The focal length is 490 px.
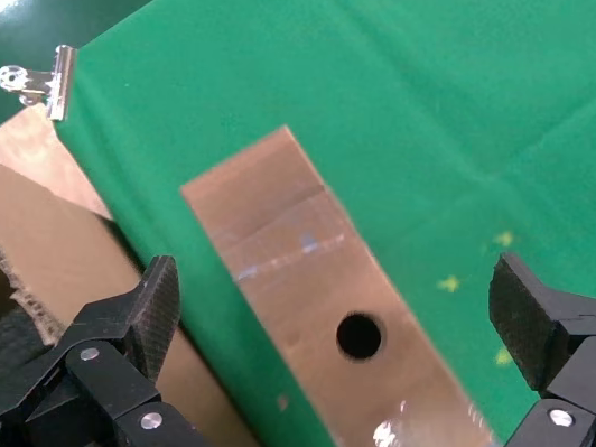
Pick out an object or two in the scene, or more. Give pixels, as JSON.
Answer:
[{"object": "box", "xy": [297, 251]}]

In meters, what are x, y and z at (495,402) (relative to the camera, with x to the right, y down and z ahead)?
(0.173, 0.157, 0.417)

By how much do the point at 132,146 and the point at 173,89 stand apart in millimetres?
63

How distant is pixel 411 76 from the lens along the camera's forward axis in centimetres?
45.3

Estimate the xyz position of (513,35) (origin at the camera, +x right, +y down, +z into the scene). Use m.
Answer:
(0.203, -0.177, 0.462)

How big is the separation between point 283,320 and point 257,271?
2.1 centimetres

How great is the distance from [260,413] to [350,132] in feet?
0.854

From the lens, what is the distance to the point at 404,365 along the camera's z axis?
0.177 m

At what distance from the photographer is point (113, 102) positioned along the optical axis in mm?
439

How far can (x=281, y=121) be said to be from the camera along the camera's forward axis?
44.2 cm

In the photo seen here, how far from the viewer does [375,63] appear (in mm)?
453

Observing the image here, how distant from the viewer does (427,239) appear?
43.4 centimetres

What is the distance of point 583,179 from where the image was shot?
44.6 cm

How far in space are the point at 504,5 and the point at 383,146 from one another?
0.182 meters

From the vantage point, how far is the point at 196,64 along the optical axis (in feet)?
1.465
